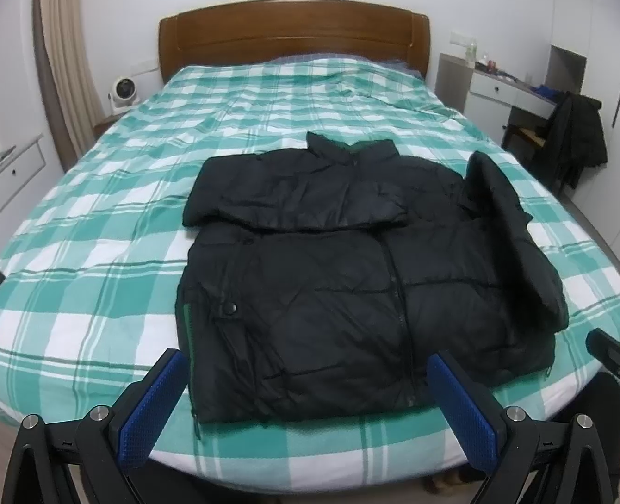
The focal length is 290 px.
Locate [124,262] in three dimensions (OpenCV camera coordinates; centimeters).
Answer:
(-28.4, 1.2, 37.1)

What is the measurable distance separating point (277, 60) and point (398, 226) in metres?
1.515

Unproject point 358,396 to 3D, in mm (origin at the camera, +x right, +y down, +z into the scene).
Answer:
(46, 135, 240)

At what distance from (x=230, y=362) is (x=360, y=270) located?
0.578ft

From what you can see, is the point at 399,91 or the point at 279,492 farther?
the point at 399,91

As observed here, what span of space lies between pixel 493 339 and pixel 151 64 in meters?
2.323

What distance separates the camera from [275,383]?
0.241 meters

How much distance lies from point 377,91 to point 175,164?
1.142 m

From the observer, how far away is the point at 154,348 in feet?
0.910

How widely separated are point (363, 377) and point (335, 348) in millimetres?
39

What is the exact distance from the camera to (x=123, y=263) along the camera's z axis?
37.0 cm

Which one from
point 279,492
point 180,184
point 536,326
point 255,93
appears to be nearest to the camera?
point 279,492

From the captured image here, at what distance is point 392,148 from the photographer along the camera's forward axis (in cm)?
63.6

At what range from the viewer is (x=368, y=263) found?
33.5 centimetres

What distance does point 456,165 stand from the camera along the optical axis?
67.9 cm

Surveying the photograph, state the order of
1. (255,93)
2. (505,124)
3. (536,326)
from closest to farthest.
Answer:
(536,326) → (255,93) → (505,124)

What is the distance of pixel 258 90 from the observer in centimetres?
124.5

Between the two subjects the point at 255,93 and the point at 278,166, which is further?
the point at 255,93

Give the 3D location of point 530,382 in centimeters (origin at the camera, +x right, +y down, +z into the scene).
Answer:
(31.0, 17.4, 27.8)

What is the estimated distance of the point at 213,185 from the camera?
0.448 m

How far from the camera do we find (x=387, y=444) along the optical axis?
24.3 cm

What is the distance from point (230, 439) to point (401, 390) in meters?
0.180

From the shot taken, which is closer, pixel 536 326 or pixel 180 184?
pixel 536 326
